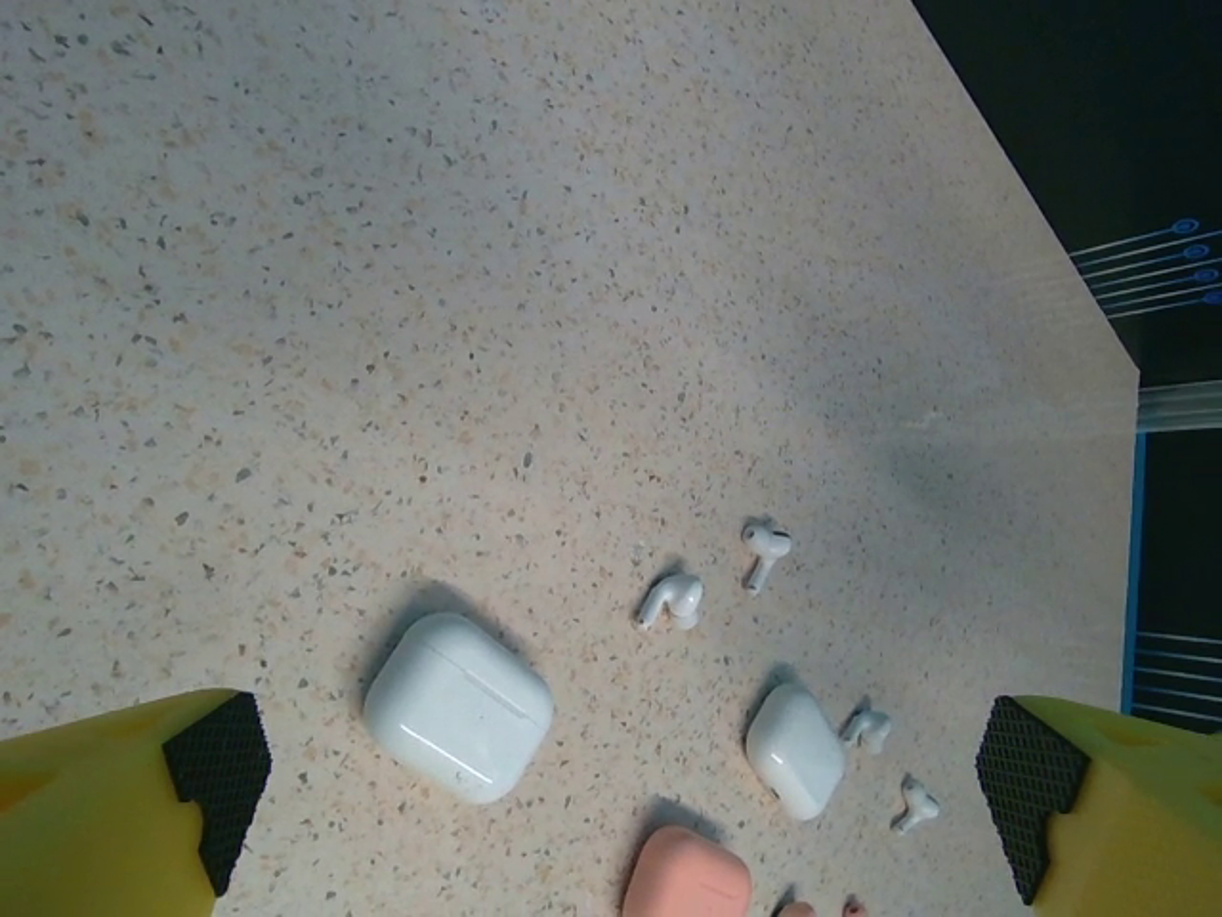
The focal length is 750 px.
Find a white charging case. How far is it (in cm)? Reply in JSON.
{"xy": [455, 707], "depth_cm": 22.0}
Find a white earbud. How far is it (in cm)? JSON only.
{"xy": [680, 591], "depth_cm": 30.1}
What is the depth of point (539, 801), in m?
0.26
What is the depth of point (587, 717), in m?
0.28
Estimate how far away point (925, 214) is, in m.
0.48
